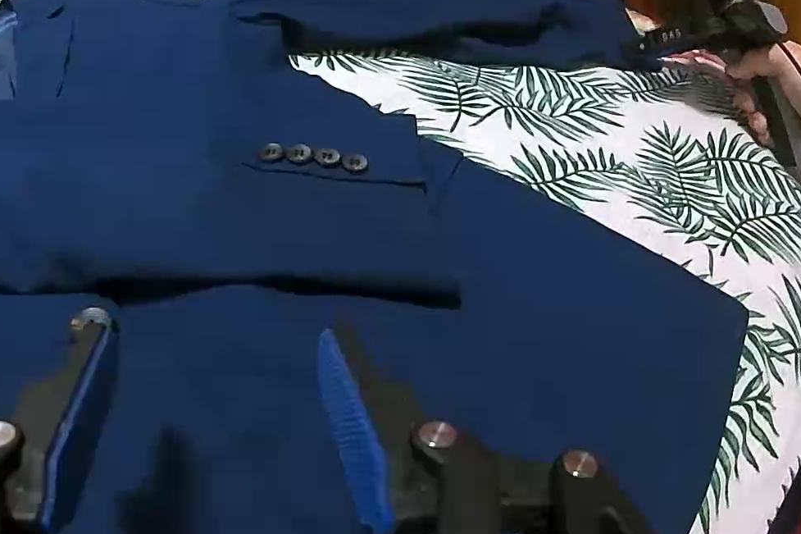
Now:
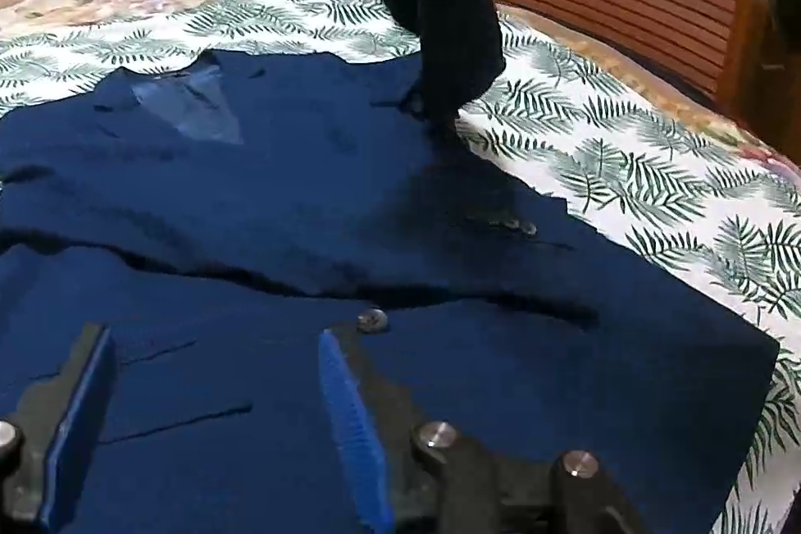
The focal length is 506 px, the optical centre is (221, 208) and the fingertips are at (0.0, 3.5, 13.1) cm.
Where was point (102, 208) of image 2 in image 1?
out of view
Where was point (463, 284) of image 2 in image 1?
[256, 257]
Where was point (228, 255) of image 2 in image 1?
out of view
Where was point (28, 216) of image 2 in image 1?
out of view
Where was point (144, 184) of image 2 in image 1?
out of view
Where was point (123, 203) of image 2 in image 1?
out of view
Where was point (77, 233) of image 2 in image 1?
out of view
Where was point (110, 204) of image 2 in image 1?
out of view
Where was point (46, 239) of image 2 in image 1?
out of view
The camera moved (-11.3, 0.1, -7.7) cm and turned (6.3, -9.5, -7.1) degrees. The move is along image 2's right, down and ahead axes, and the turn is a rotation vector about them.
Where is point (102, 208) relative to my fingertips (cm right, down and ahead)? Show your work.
Match in image 1: out of view, so can't triangulate
Depth ≈ 35.6 cm
Right of the camera = (x - centre x) * depth / focal length = (102 - 221) * 35.6 / 506 = -8.4 cm
Down from the camera = (y - centre y) * depth / focal length = (208 - 208) * 35.6 / 506 = 0.0 cm
Offset = (right, down, depth) - fingertips = (-8.4, 0.0, 35.6) - (0.0, 3.5, 13.1) = (-8.4, -3.5, 22.5) cm
Between the fingers? no
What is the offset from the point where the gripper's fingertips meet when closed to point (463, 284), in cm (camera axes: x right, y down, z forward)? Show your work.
Match in image 1: (256, 257)
Lens distortion: too large to triangulate
Depth ≈ 27.8 cm
Right of the camera ≈ 14.6 cm
Down from the camera ≈ 4.6 cm
Offset = (right, down, depth) - fingertips = (14.6, 4.6, 27.8) - (0.0, 3.5, 13.1) = (14.6, 1.1, 14.7) cm
Between the fingers? no
